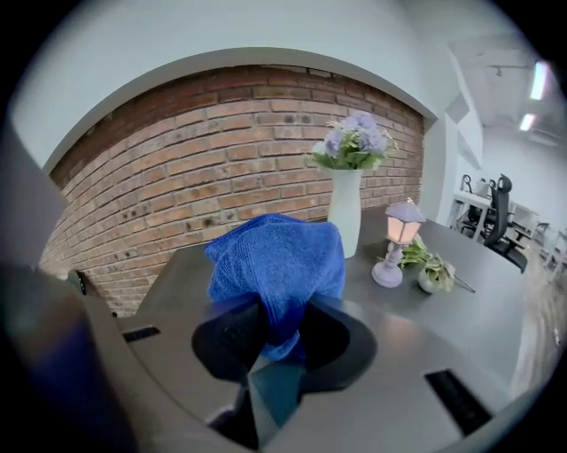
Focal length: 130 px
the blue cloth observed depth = 9 centimeters
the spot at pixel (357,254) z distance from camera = 37 centimeters
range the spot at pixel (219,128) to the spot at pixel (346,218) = 53 centimeters
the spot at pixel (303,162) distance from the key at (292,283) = not visible
